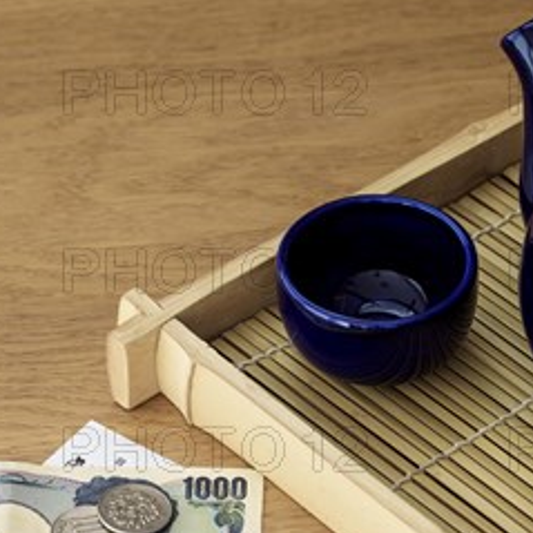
- From the camera, how far is the blue tea cup at (375, 288) in cm?
- 112.0 cm.
- What's the z-distance of the tray corner leg at (134, 351) from the camera in cm?
- 110.1 cm.
- Does the gap between the lens and point (226, 311) exceed 65 cm? Reply YES or NO.
- YES.
- What's the depth to point (453, 433) in cm?
- 109.5 cm.
